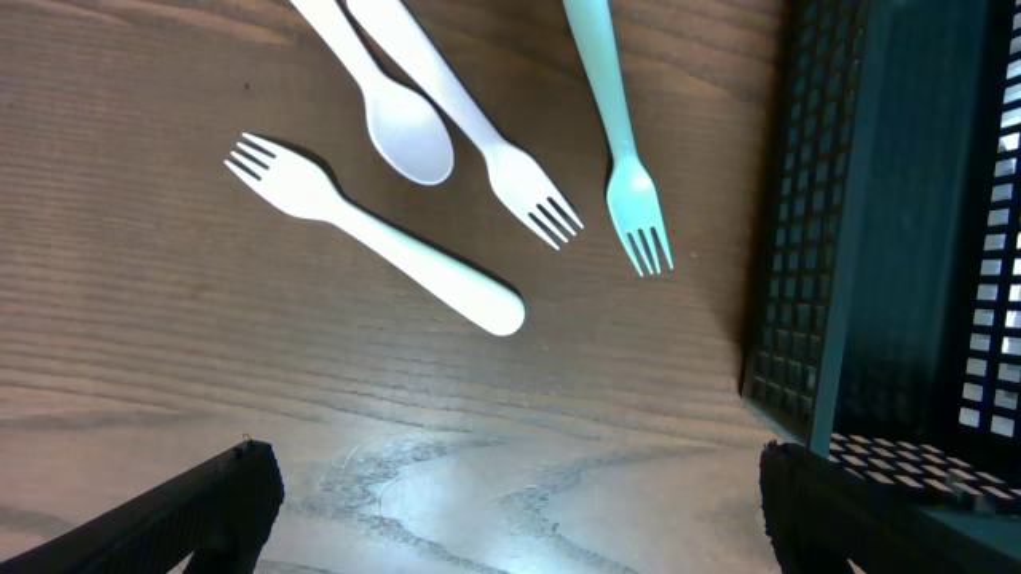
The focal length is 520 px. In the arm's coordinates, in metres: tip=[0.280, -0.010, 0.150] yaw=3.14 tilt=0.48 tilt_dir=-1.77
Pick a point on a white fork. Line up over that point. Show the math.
White fork: pixel (281, 176)
Spot straight below the gripper: (477, 361)
Error right in the picture ≈ -0.093 m
Error up in the picture ≈ 0.089 m
Picture right, in the arm's axes = (cos(yaw), sin(yaw)) = (cos(3.14), sin(3.14)) = (-1.000, 0.002)
Picture up, in the arm's axes = (-sin(yaw), cos(yaw)) = (-0.002, -1.000)
Move = error right × picture right + error up × picture up = -0.093 × (-1.000, 0.002) + 0.089 × (-0.002, -1.000) = (0.093, -0.089) m
Target = tip + move = (0.280, -0.010) + (0.093, -0.089) = (0.373, -0.099) m
Length of the move = √(0.093² + (-0.089)²) = 0.129 m
Lined up already (within 0.02 m)? 0.129 ≥ 0.02, so no
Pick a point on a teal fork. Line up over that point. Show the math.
Teal fork: pixel (632, 200)
Spot straight below the gripper: (477, 361)
Error right in the picture ≈ 0.076 m
Error up in the picture ≈ 0.081 m
Picture right, in the arm's axes = (cos(yaw), sin(yaw)) = (cos(3.14), sin(3.14)) = (-1.000, 0.002)
Picture up, in the arm's axes = (-sin(yaw), cos(yaw)) = (-0.002, -1.000)
Move = error right × picture right + error up × picture up = 0.076 × (-1.000, 0.002) + 0.081 × (-0.002, -1.000) = (-0.076, -0.081) m
Target = tip + move = (0.280, -0.010) + (-0.076, -0.081) = (0.204, -0.091) m
Length of the move = √((-0.076)² + (-0.081)²) = 0.111 m
Lined up already (within 0.02 m)? 0.111 ≥ 0.02, so no
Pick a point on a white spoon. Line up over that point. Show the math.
White spoon: pixel (409, 136)
Spot straight below the gripper: (477, 361)
Error right in the picture ≈ -0.033 m
Error up in the picture ≈ 0.109 m
Picture right, in the arm's axes = (cos(yaw), sin(yaw)) = (cos(3.14), sin(3.14)) = (-1.000, 0.002)
Picture up, in the arm's axes = (-sin(yaw), cos(yaw)) = (-0.002, -1.000)
Move = error right × picture right + error up × picture up = -0.033 × (-1.000, 0.002) + 0.109 × (-0.002, -1.000) = (0.033, -0.109) m
Target = tip + move = (0.280, -0.010) + (0.033, -0.109) = (0.313, -0.119) m
Length of the move = √(0.033² + (-0.109)²) = 0.114 m
Lined up already (within 0.02 m)? 0.114 ≥ 0.02, so no
